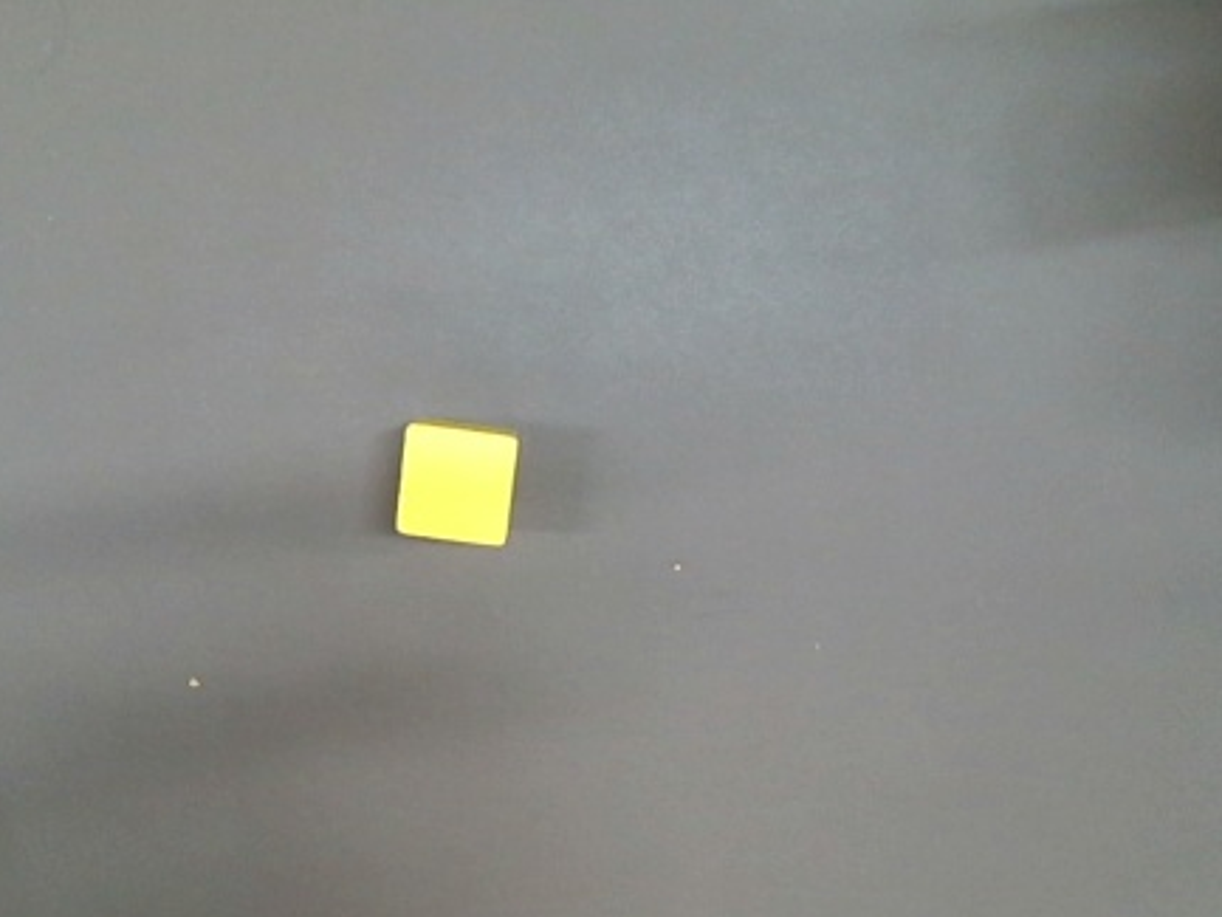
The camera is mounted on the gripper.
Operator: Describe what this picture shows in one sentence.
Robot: A small yellow block sits on a plain grey surface with a few tiny pale specks and soft shadows around it.
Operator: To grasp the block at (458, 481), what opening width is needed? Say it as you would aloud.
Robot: five centimetres
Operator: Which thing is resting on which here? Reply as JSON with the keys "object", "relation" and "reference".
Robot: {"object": "yellow block", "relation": "on", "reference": "grey surface"}
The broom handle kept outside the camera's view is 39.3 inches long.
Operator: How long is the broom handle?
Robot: 39.3 inches
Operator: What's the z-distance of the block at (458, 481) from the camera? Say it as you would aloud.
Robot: forty-eight centimetres
